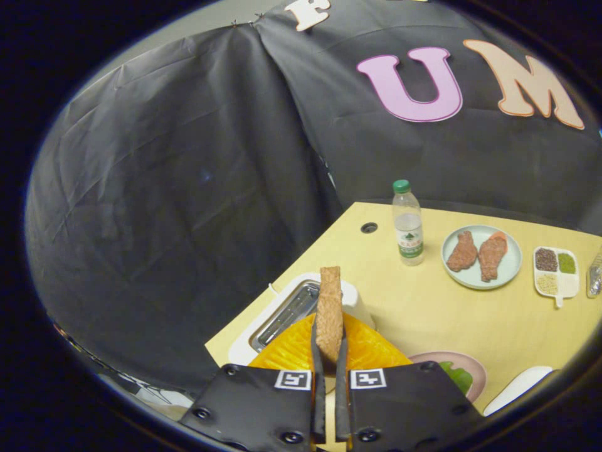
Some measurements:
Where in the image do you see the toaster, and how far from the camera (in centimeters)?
(285,311), 27.0 centimeters
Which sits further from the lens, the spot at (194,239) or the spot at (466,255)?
The spot at (194,239).
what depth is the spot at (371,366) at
6.9 centimeters.
